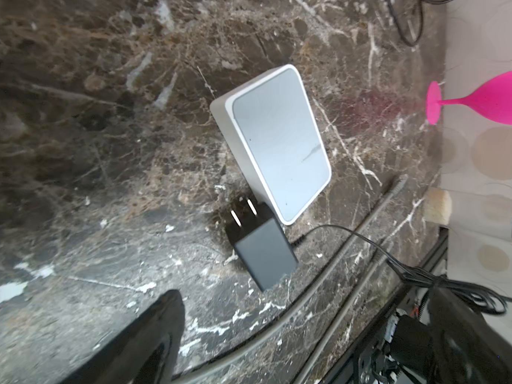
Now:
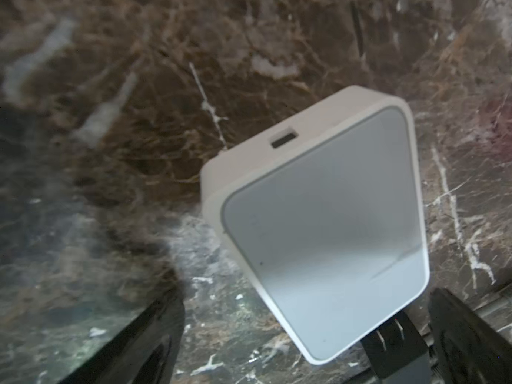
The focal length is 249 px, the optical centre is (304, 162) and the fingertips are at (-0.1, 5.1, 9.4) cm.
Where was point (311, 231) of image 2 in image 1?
[269, 128]
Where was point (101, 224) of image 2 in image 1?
[167, 152]
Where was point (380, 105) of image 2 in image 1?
[284, 68]
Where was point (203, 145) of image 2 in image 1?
[208, 104]
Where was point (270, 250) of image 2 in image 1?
[253, 131]
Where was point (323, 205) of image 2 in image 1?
[271, 114]
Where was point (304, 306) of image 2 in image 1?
[275, 174]
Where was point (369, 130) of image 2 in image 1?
[280, 79]
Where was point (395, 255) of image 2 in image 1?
[309, 149]
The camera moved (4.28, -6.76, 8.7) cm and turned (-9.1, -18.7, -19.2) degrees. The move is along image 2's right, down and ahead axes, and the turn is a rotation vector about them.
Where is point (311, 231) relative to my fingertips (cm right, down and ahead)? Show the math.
Match in image 1: (269, 128)
Lens distortion: small
Corrected for the turn = (269, 128) rotated by (9.1, 18.7, 19.2) degrees = (371, 90)
Parallax in y = 90 - 231 = -141 px
Pixels from centre = 90 - 162 = -72 px
Depth = (focal length * move down - pixels from centre * move ahead) / parallax = (249 * (-6.76) - (-72) * 8.7) / (-141) = (-1683.24 - (-626.4)) / (-141) = -1056.84 / (-141) = 7.5 cm
Right of the camera ~ 0.2 cm
Down from the camera ~ 1.9 cm
Offset = (right, down, depth) - fingertips = (0.2, 1.9, 7.5) - (-0.1, 5.1, 9.4) = (0.3, -3.2, -1.9) cm
Would the fingertips close on that exact spot? no
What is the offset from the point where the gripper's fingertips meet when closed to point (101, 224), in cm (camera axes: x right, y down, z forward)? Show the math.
Match in image 1: (167, 152)
Lens distortion: small
Corrected for the turn = (167, 152) rotated by (9.1, 18.7, 19.2) degrees = (272, 87)
Parallax in x = 272 - 101 = 171 px
Pixels from centre = 272 - 304 = -32 px
Depth = (focal length * move right - pixels from centre * move ahead) / parallax = (249 * 4.28 - (-32) * 8.7) / 171 = (1065.72 - (-278.4)) / 171 = 1344.12 / 171 = 7.9 cm
Right of the camera ~ -6.5 cm
Down from the camera ~ 1.8 cm
Offset = (right, down, depth) - fingertips = (-6.5, 1.8, 7.9) - (-0.1, 5.1, 9.4) = (-6.4, -3.3, -1.5) cm
Would the fingertips close on that exact spot? no
